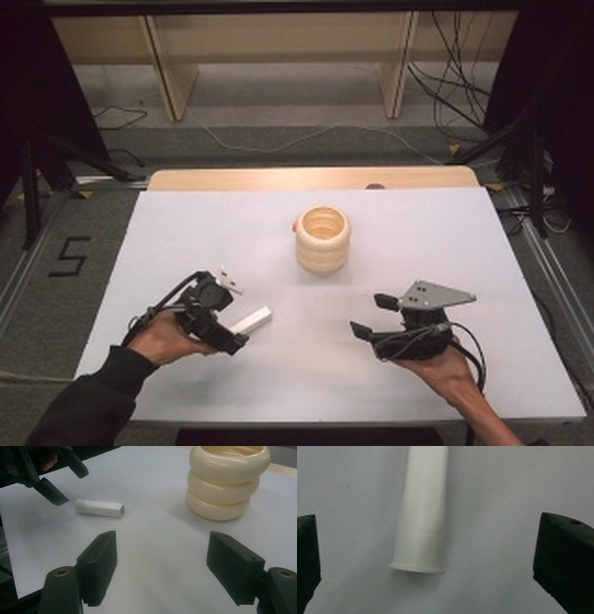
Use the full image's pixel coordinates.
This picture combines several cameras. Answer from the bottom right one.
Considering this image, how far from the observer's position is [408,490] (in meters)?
0.142

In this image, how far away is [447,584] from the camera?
6.36 inches

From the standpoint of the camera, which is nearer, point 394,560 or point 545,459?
point 394,560

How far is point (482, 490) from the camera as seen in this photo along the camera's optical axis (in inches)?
6.50

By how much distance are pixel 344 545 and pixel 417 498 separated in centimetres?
5.3

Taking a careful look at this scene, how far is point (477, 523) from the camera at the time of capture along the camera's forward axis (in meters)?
0.164

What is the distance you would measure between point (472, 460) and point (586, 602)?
0.102 metres

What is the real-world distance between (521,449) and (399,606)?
114 millimetres

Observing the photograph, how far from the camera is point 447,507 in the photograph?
163mm

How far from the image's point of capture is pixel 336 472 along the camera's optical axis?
0.158 meters

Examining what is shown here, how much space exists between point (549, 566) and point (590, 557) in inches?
0.75

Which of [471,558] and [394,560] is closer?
[394,560]

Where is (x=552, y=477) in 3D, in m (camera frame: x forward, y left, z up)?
(0.169, -0.060, 0.030)

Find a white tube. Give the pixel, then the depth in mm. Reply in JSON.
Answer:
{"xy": [424, 482], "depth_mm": 141}

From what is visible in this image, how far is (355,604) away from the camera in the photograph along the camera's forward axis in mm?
156

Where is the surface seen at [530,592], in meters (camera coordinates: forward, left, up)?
(0.166, -0.046, -0.034)

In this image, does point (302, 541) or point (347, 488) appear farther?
point (347, 488)

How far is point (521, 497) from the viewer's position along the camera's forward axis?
16.7 centimetres
